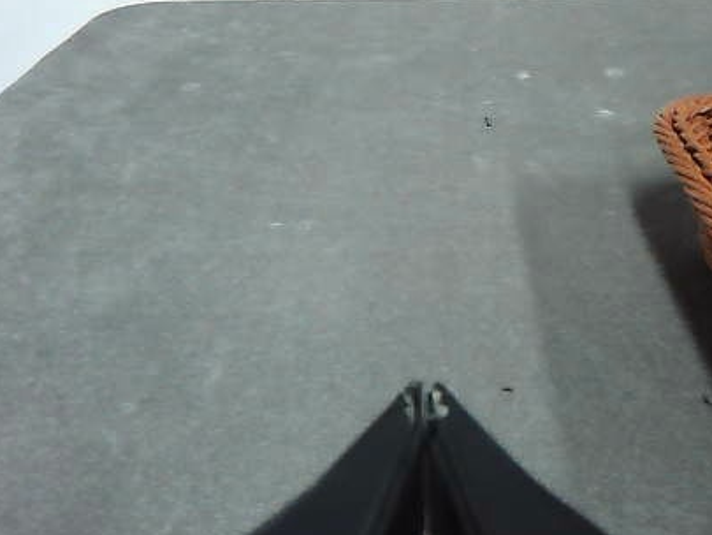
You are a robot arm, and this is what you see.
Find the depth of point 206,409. The camera is 303 mm from point 206,409.
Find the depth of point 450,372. The camera is 308 mm from point 450,372.
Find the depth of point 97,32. The camera is 689 mm from point 97,32.
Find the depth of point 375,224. The camera is 403 mm from point 375,224.
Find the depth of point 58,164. The camera is 480 mm from point 58,164.
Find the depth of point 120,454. The camera is 287 mm from point 120,454.
